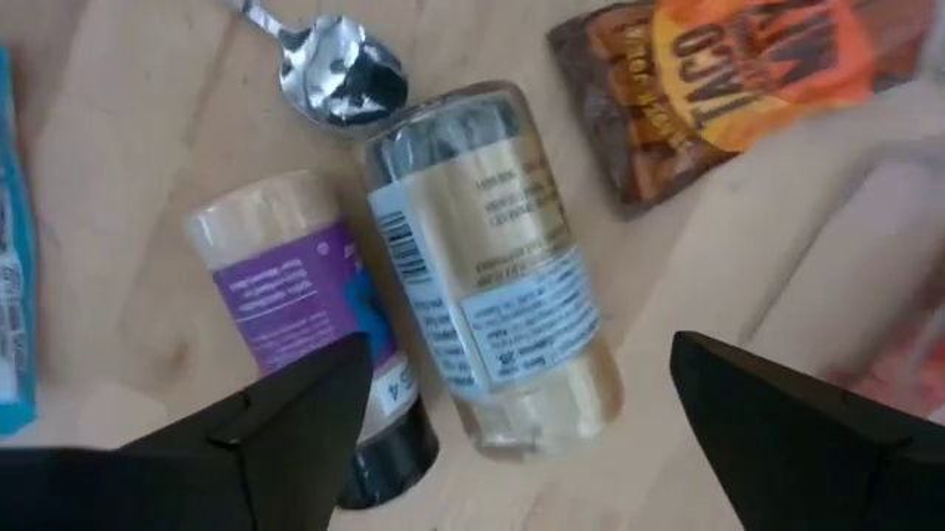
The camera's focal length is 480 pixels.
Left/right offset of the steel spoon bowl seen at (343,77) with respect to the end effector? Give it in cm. left 5.5 cm
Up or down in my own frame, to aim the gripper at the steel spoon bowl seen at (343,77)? up
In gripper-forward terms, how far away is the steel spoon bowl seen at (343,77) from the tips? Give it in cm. about 7.6 cm
